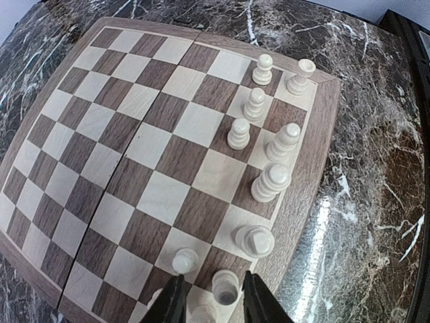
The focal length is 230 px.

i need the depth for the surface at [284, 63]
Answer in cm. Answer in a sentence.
I'd say 18.7 centimeters.
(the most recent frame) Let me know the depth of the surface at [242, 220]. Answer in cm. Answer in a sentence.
It's roughly 15.1 centimeters from the lens.
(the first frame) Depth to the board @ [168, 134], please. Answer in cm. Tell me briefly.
Roughly 17.2 centimeters from the viewpoint.
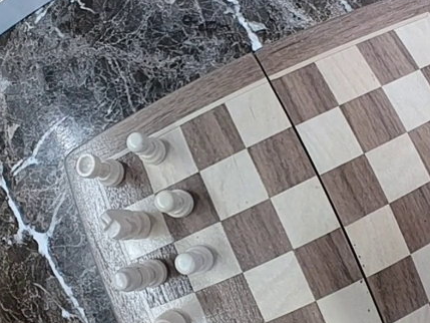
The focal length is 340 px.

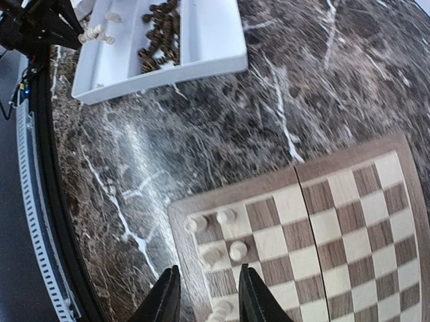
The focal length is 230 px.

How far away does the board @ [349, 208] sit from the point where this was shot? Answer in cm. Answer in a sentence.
That's 20.0 centimeters.
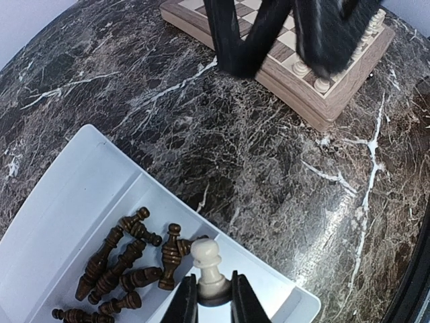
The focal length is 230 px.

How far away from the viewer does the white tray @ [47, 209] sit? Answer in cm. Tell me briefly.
About 20.5 centimeters.
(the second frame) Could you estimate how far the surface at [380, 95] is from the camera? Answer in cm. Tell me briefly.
18.0 centimeters, roughly.
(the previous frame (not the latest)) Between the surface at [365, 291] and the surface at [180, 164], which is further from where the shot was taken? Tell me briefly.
The surface at [180, 164].
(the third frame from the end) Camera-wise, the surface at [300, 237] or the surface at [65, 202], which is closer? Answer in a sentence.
The surface at [300, 237] sits closer.
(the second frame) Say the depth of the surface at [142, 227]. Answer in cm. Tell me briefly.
18.5 centimeters from the camera.
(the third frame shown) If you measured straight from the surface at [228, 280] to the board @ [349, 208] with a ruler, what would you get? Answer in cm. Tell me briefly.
14.6 centimeters or so.
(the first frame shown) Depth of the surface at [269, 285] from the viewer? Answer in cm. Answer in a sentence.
I'd estimate 13.7 centimeters.
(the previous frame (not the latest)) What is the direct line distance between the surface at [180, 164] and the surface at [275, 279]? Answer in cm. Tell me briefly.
approx 17.0 centimeters
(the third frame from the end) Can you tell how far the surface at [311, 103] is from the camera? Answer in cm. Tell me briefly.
18.8 centimeters.
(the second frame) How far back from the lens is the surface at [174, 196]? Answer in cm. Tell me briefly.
Close to 17.0 centimeters.
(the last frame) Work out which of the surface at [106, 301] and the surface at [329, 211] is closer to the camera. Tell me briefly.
Should be the surface at [106, 301].
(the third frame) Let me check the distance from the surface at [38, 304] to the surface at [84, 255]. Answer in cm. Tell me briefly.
approx 19.5 centimeters
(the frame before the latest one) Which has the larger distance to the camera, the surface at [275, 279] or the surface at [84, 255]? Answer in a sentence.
The surface at [84, 255] is farther.
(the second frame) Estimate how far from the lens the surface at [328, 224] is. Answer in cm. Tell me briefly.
Estimated at 17.3 centimeters.
